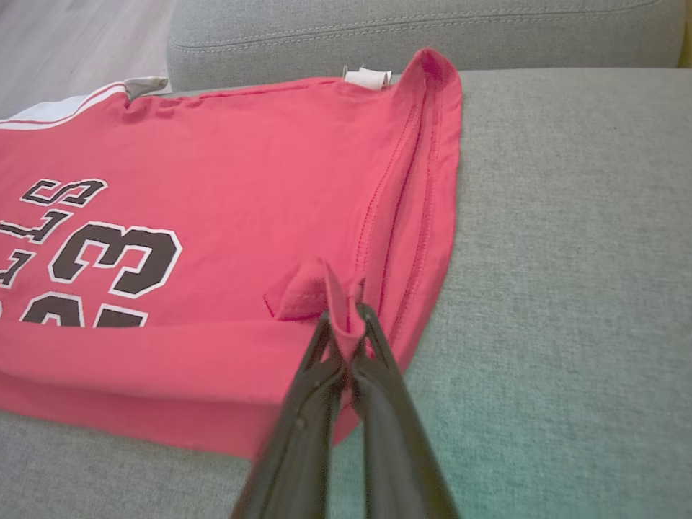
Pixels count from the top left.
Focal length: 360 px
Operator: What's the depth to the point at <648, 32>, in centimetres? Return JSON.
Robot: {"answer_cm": 32.4}
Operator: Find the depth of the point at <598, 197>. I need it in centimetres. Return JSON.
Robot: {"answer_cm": 17.4}
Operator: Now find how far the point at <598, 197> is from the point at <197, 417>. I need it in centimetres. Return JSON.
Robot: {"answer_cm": 21.2}
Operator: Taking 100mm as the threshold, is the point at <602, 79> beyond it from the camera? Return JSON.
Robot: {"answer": true}
